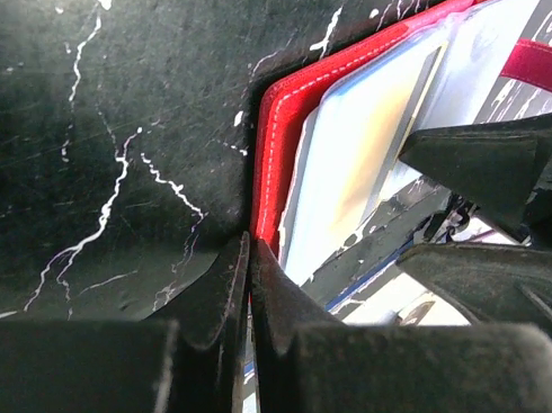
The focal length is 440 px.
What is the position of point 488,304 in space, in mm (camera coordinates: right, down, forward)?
(71, 33, 153)

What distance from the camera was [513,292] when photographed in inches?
5.72

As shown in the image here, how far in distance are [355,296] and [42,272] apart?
27.9cm

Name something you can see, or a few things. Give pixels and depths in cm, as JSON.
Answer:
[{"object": "black marbled table", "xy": [71, 84], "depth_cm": 7.0}]

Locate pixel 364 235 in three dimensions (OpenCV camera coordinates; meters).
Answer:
(0.052, 0.017, 0.265)

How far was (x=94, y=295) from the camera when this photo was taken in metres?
0.11

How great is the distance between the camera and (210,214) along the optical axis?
12.6 cm

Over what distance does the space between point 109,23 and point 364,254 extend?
0.834 feet

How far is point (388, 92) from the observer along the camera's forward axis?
0.13 m

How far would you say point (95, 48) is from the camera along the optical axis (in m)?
0.07

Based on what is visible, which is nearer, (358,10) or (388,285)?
(358,10)

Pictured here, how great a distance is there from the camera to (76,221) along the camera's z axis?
0.295 ft

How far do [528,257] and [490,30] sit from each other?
0.09 meters

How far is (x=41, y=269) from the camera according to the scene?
0.299 ft

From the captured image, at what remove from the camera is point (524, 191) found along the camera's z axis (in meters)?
0.19

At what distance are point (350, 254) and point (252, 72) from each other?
19.3 centimetres

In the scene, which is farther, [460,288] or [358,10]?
[460,288]

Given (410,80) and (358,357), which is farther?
(410,80)
